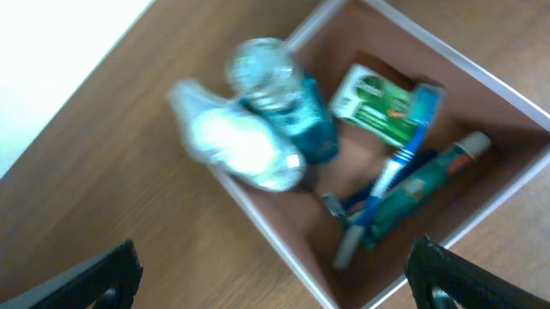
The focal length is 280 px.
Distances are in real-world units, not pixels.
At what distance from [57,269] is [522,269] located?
56.0 cm

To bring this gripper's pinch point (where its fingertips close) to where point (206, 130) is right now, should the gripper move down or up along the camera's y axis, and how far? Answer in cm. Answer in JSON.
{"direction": "up", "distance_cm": 4.8}

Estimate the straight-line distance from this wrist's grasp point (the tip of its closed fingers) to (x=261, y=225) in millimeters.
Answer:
131

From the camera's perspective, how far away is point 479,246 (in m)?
0.25

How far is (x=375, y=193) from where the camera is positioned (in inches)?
10.56

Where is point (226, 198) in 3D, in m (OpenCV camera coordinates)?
(-0.060, 0.052, 0.335)

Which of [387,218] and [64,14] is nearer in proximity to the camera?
[387,218]

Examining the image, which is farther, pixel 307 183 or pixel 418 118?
pixel 307 183

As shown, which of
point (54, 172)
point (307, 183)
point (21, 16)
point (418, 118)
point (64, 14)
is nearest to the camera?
point (418, 118)

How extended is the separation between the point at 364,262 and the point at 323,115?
0.17m

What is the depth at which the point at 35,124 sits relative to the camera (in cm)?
44.1

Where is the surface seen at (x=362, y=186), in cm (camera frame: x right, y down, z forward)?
(8.9, 3.2, 28.8)

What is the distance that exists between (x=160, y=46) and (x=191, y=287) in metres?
0.33

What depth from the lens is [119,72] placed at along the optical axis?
16.53 inches

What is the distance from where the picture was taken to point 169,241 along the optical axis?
0.35 metres

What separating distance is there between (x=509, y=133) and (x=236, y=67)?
219 millimetres

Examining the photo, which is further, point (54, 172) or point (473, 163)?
point (54, 172)

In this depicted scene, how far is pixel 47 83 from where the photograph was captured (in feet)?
1.34

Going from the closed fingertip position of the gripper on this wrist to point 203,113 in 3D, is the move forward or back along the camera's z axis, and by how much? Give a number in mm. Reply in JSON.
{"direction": "forward", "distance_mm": 67}

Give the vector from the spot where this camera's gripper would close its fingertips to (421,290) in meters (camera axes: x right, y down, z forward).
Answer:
(0.047, 0.009, -0.008)

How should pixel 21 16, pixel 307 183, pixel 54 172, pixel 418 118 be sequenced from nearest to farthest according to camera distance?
1. pixel 418 118
2. pixel 307 183
3. pixel 21 16
4. pixel 54 172

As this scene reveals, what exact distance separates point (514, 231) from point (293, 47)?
255 mm

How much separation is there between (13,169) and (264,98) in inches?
21.08

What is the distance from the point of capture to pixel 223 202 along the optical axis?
33.6 cm

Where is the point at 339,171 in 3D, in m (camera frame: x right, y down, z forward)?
(0.068, 0.017, 0.297)

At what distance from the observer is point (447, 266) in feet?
0.24

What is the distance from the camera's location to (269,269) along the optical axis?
306 mm
